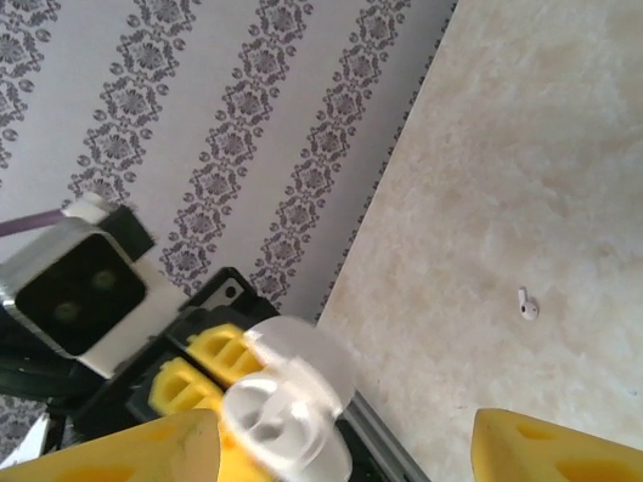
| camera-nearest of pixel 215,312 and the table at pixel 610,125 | pixel 215,312 |
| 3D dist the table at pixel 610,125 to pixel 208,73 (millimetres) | 477 |
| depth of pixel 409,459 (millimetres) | 486 |
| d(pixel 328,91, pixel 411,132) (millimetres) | 138 |
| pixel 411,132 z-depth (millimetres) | 669 |
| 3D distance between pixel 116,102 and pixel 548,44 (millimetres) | 507 |
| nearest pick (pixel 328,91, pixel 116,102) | pixel 116,102 |
